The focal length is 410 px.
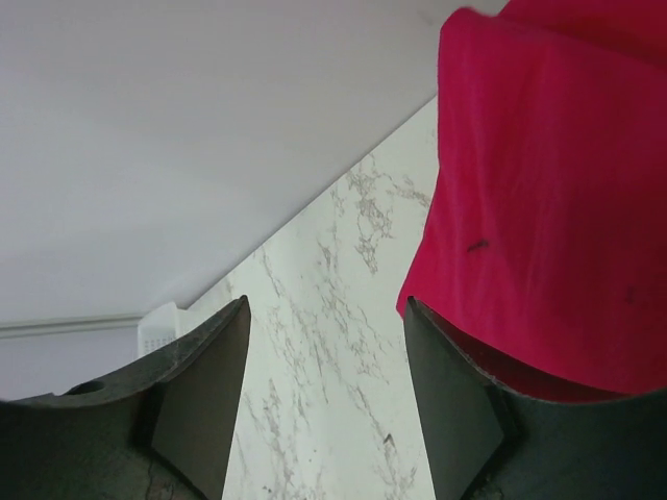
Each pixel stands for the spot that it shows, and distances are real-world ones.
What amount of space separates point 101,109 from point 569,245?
34.6 centimetres

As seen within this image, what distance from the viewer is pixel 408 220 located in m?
0.433

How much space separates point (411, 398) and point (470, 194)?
30.0cm

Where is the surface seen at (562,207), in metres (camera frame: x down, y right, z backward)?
(-0.017, 0.092, -0.161)

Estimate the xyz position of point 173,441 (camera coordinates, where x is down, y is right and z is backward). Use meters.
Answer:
(0.036, -0.030, -0.077)

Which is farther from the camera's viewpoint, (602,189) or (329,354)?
(329,354)

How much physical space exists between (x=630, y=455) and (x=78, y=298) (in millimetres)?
918

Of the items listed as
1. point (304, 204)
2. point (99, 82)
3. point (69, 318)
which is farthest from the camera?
point (69, 318)

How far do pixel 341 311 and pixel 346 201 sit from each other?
0.141 metres

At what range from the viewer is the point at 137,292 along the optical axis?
32.92 inches

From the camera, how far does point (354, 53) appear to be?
12.90 inches

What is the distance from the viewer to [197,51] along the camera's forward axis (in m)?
0.292

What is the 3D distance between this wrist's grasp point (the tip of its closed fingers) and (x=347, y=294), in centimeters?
36.6

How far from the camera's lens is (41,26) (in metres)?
0.250

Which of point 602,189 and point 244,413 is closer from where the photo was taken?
point 602,189

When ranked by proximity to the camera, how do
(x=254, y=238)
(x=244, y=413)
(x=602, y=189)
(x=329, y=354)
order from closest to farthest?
1. (x=602, y=189)
2. (x=329, y=354)
3. (x=254, y=238)
4. (x=244, y=413)

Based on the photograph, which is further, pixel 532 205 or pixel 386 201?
pixel 386 201

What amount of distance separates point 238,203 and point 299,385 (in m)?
0.280

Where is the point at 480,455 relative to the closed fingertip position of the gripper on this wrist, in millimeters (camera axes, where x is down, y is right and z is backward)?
(17, 29, 74)

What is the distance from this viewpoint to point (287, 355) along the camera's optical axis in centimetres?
63.1

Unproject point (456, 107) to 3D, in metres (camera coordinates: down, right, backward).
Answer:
(-0.061, 0.054, -0.174)

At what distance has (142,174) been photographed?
16.92 inches

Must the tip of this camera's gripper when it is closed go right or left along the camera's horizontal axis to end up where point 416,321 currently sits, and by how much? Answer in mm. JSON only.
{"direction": "right", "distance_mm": 29}

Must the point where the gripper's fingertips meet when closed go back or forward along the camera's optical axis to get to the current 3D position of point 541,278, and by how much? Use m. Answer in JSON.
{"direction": "forward", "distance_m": 0.021}

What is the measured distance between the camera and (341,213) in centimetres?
52.5

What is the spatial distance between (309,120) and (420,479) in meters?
0.382

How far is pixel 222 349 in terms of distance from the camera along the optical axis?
0.360ft
